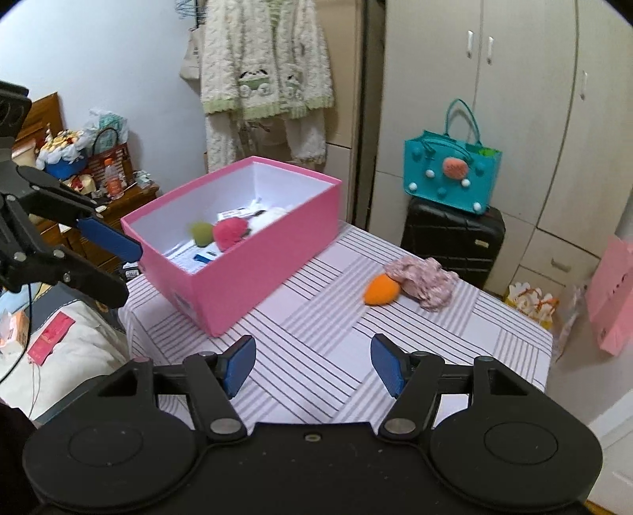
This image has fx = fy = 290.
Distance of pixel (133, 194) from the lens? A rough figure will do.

Maybe 102 centimeters.

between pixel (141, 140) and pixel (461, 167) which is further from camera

Looks like pixel (141, 140).

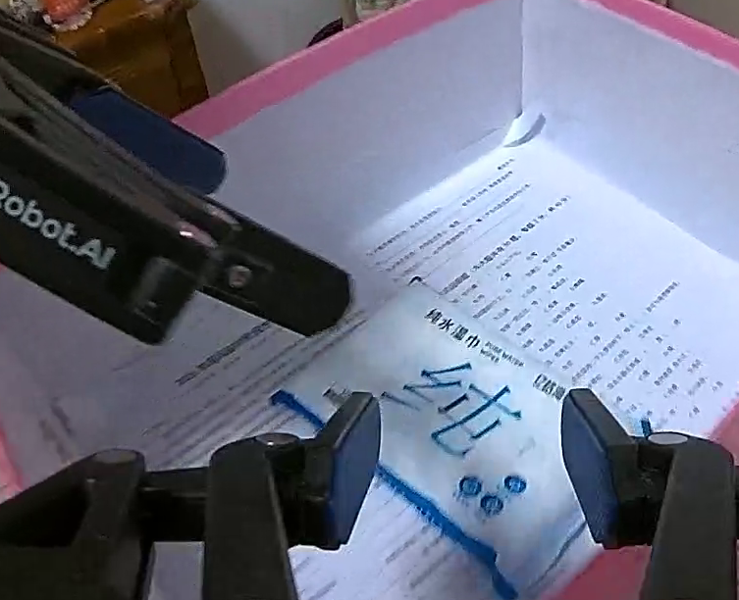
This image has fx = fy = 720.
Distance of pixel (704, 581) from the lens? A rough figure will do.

Maybe 6 centimeters.

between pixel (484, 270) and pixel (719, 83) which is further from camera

Looks like pixel (484, 270).

